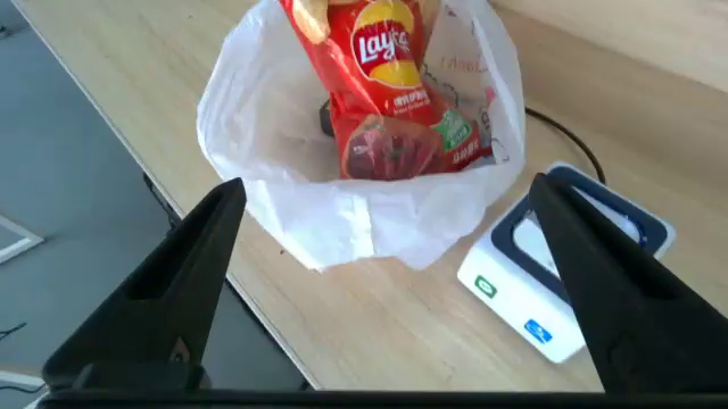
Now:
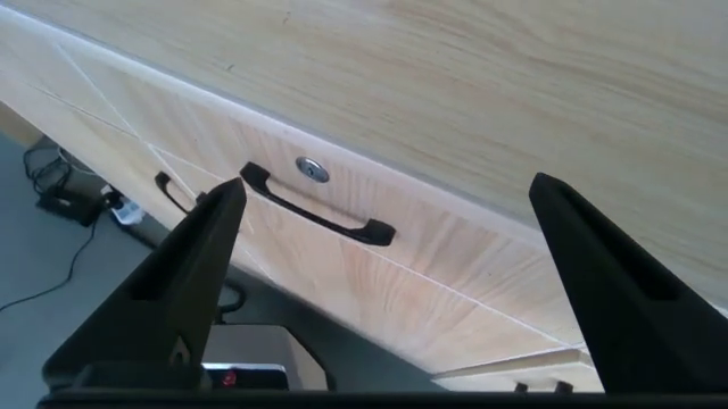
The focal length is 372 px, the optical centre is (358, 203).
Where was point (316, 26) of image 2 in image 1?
[485, 386]
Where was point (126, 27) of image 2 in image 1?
[325, 332]
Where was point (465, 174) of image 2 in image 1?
out of view
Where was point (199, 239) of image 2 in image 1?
on the gripper
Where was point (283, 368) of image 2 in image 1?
out of view
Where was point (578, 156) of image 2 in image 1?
out of view
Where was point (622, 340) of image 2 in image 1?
on the gripper
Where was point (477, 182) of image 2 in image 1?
out of view
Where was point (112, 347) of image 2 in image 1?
on the gripper
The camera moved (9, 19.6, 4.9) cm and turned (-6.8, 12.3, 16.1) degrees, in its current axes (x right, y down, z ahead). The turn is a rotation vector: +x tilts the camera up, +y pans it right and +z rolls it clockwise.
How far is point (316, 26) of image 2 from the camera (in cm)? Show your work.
In image 1: (485, 386)
Lens distortion: small
With the camera's turn undone = (485, 386) rotated by (6.8, -12.3, -16.1) degrees = (433, 299)
Shift in y = 299 - 26 = 273 px
Pixels from centre = 299 - 203 = 96 px
Depth = (focal length * move down - pixels from centre * move ahead) / shift = (372 * 19.6 - 96 * 4.9) / 273 = (7291.2 - 470.4) / 273 = 6820.8 / 273 = 25.0 cm
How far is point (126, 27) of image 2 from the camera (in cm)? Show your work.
In image 1: (325, 332)
Lens distortion: small
With the camera's turn undone = (325, 332) rotated by (6.8, -12.3, -16.1) degrees = (277, 303)
Shift in y = 303 - 27 = 276 px
Pixels from centre = 303 - 203 = 100 px
Depth = (focal length * move down - pixels from centre * move ahead) / shift = (372 * 19.6 - 100 * 4.9) / 276 = (7291.2 - 490) / 276 = 6801.2 / 276 = 24.6 cm
